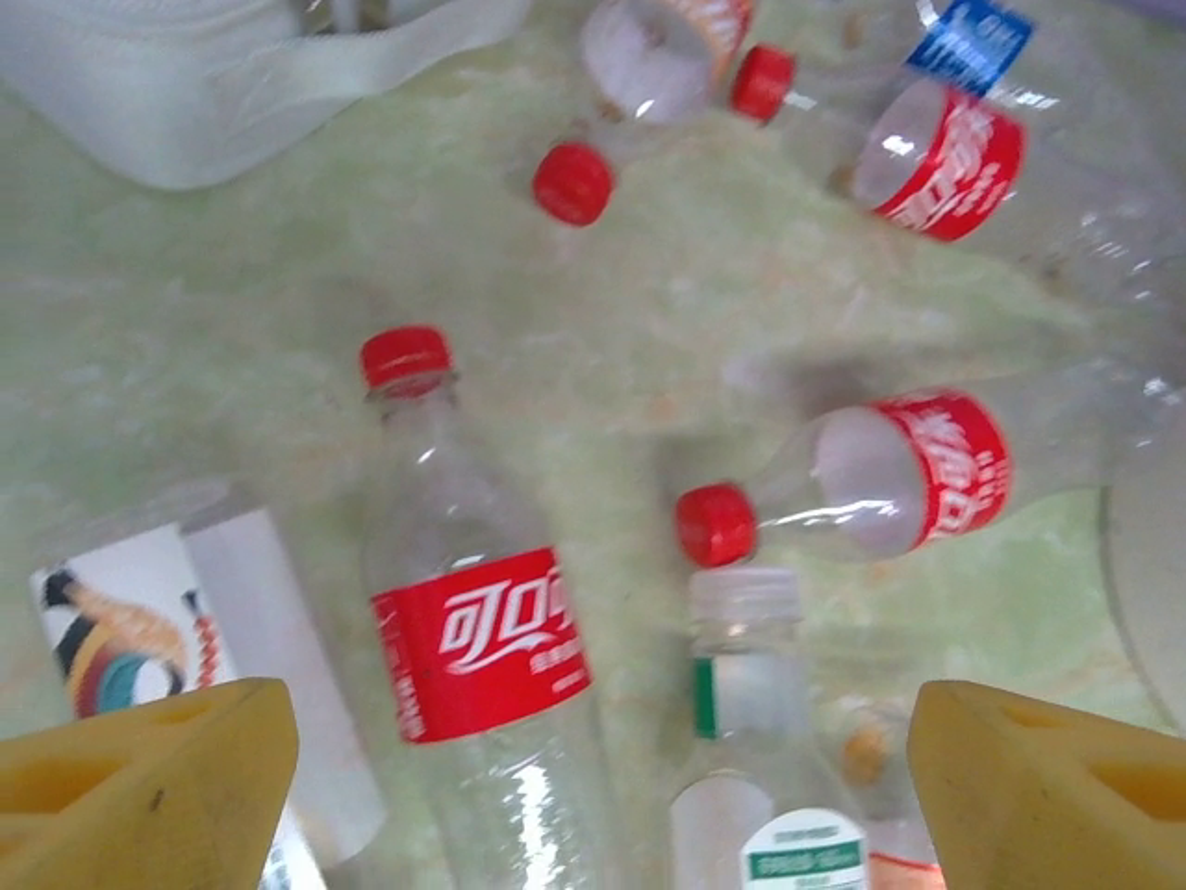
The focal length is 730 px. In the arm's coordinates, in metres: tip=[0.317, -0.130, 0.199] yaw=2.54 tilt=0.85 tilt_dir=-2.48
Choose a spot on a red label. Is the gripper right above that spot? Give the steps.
Red label: at (484, 649)
Spot straight below the gripper: (464, 664)
Gap right in the picture: about 0.006 m
Gap up in the picture: about 0.004 m
Picture right, in the arm's axes = (cos(yaw), sin(yaw)) = (cos(2.54), sin(2.54)) = (-0.824, 0.566)
Picture up, in the arm's axes = (-sin(yaw), cos(yaw)) = (-0.566, -0.824)
Move = gap right * picture right + gap up * picture up = 0.006 * (-0.824, 0.566) + 0.004 * (-0.566, -0.824) = (-0.007, 0.000) m
Goal = tip + move = (0.317, -0.130) + (-0.007, 0.000) = (0.310, -0.130) m
Length of the move = sqrt((-0.007)^2 + 0.000^2) = 0.007 m
Lined up (within 0.02 m)? 0.007 < 0.02, so yes
